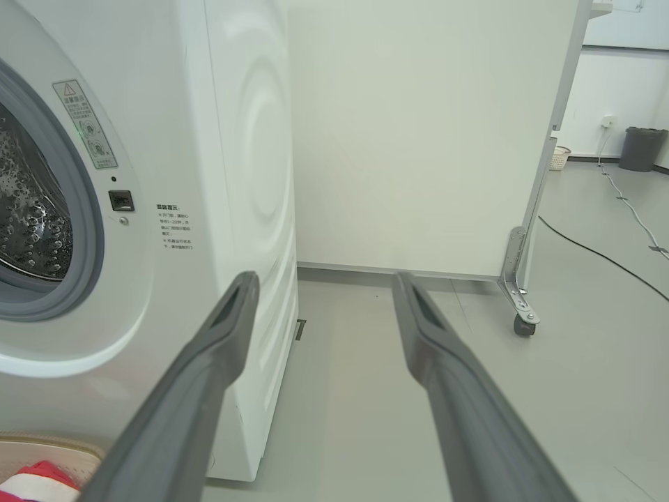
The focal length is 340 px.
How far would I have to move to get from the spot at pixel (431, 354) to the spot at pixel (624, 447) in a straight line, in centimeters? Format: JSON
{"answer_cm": 76.0}

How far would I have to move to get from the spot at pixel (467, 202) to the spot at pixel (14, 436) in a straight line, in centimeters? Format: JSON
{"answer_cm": 99.1}

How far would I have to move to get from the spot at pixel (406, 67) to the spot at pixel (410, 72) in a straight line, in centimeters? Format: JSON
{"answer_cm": 1.3}

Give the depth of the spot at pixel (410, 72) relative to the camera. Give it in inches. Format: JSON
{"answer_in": 31.3}

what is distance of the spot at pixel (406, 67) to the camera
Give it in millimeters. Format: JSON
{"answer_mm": 792}

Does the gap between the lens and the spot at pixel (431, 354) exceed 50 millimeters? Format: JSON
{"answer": true}

